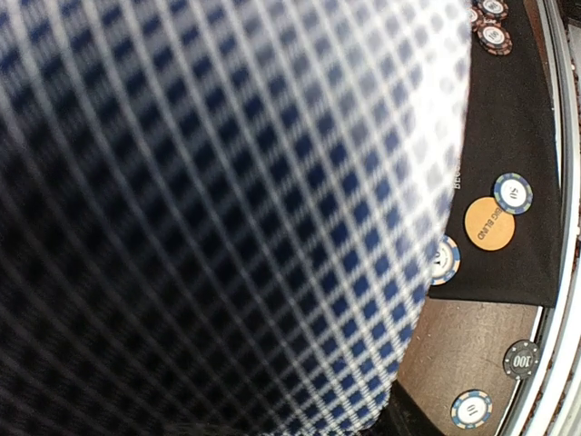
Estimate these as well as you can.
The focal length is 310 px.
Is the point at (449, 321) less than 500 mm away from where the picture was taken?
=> yes
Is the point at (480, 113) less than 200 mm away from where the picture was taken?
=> no
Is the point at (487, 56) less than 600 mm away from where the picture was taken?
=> yes
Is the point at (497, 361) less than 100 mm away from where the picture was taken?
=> no
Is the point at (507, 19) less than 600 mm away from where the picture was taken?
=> yes
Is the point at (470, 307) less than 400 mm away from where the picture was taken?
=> yes
